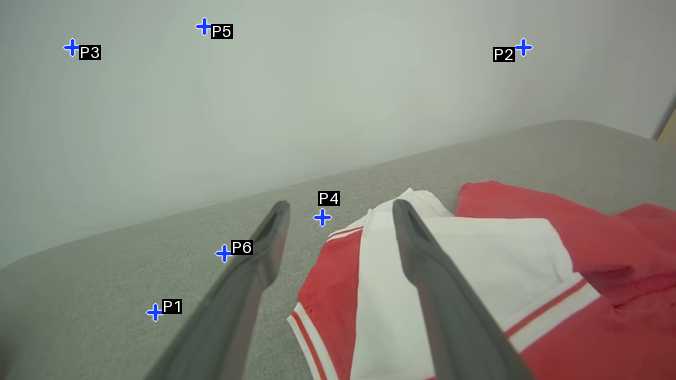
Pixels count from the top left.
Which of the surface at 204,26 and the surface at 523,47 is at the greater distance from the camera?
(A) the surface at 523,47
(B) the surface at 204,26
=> A
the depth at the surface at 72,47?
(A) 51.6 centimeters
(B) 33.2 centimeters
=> B
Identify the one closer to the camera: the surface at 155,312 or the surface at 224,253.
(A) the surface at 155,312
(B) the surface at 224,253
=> A
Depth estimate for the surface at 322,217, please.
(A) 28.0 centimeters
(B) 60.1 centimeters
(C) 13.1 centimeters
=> A
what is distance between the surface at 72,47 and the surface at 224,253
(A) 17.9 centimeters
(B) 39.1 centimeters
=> B
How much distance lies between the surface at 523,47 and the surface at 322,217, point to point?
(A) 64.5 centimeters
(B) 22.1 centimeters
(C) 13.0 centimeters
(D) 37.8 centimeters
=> A
